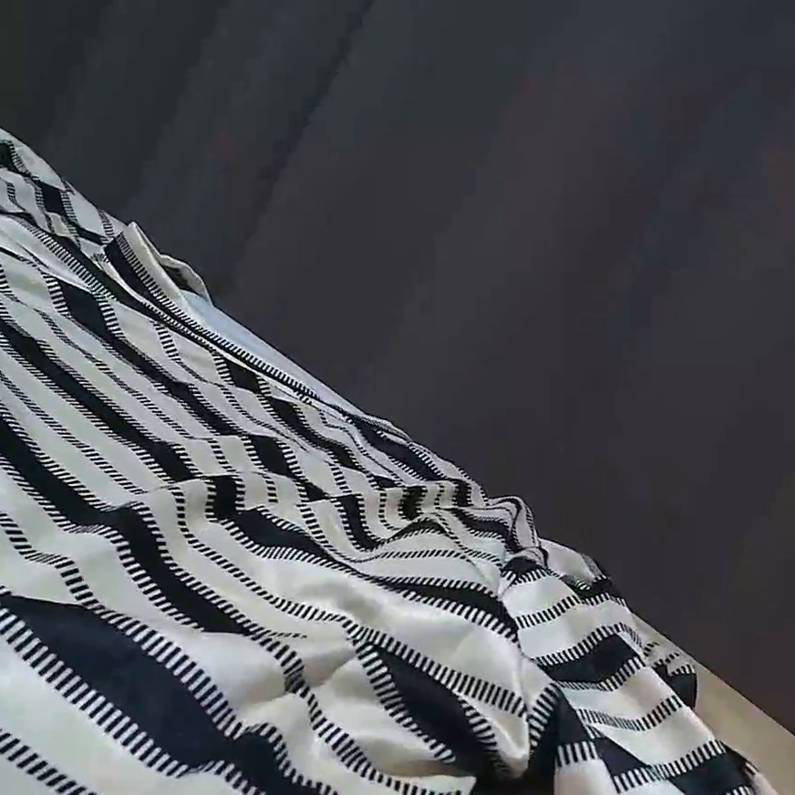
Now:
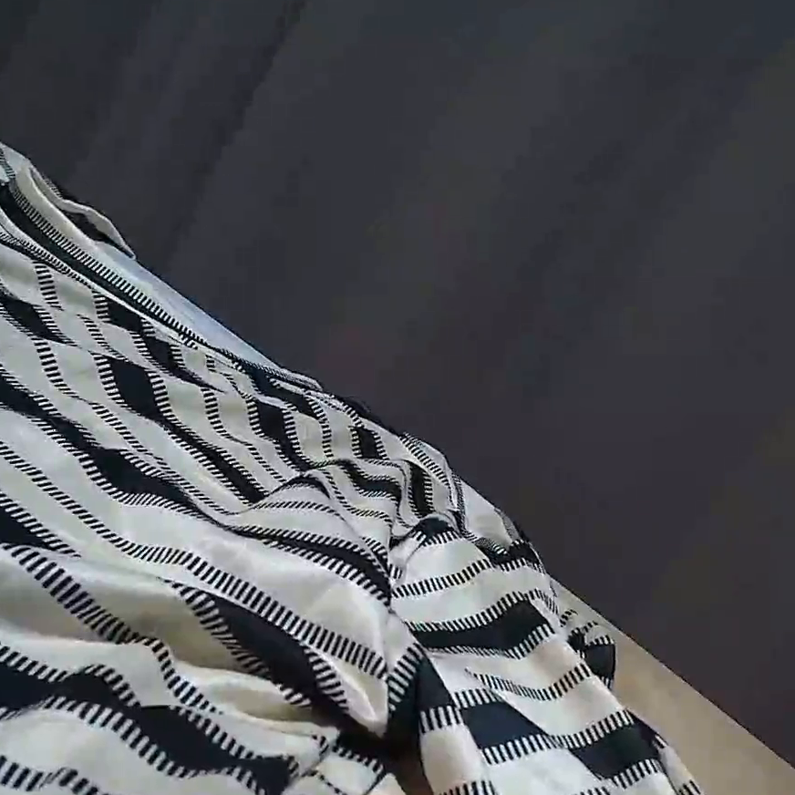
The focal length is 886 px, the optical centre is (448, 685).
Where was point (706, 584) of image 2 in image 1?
[769, 606]
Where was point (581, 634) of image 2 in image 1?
[665, 665]
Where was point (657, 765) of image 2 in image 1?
[750, 792]
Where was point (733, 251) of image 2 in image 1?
[794, 276]
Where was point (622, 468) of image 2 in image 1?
[685, 491]
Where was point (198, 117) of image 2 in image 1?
[265, 153]
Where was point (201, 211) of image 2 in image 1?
[270, 245]
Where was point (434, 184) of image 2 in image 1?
[497, 216]
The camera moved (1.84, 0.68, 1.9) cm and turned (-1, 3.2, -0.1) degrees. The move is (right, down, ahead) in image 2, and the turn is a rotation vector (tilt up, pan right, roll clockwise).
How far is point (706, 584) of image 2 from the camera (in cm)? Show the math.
Same point in image 1: (769, 606)
Lens distortion: small
Corrected for the turn = (769, 606) rotated by (1, -3.2, 0.1) degrees = (715, 592)
Parallax in x = 715 - 706 = 9 px, too small to triangulate
Estimated depth: about 97.7 cm
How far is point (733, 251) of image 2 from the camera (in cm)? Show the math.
Same point in image 1: (794, 276)
Lens distortion: too large to triangulate
Estimated depth: about 87.7 cm
